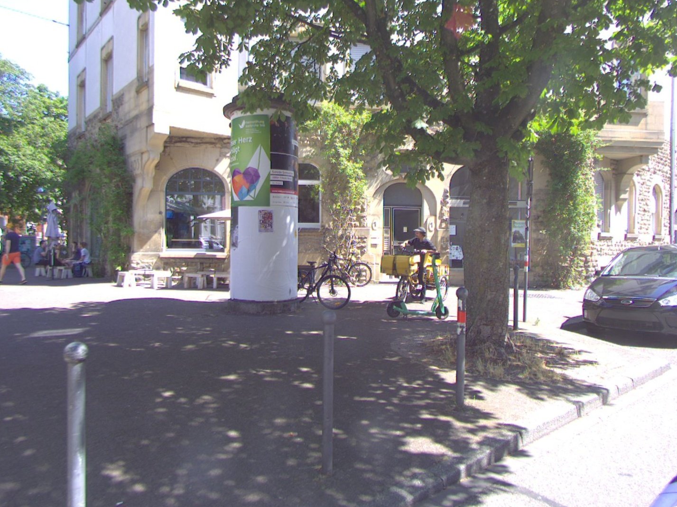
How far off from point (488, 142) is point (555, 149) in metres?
10.7

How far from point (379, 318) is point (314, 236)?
6328 mm

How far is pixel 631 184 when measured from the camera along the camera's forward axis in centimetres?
1697

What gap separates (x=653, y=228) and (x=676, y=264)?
10662 mm

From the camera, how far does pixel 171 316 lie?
817cm

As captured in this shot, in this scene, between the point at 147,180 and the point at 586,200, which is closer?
the point at 147,180

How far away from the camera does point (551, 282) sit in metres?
15.3

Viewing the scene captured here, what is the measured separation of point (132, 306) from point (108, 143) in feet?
22.3

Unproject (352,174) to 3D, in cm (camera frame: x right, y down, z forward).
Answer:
(39, -223, 1378)

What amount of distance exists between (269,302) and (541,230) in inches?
402

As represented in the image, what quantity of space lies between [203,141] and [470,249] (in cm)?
1004

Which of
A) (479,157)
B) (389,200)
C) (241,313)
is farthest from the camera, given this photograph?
(389,200)

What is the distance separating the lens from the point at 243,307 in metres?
8.80

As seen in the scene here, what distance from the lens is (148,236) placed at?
1362 centimetres

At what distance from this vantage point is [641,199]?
18.5 meters

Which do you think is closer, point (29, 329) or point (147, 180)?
point (29, 329)

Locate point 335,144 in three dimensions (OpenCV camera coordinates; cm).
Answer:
(-12, -319, 1421)

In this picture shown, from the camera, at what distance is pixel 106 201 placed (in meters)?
13.0

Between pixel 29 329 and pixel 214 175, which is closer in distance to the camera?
pixel 29 329

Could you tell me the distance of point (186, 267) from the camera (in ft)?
45.1

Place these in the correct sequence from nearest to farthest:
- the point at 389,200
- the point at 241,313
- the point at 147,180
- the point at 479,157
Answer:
the point at 479,157, the point at 241,313, the point at 147,180, the point at 389,200

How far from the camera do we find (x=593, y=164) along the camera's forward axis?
1555cm

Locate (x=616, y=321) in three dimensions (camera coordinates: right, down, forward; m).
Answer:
(4.60, 1.09, 8.12)
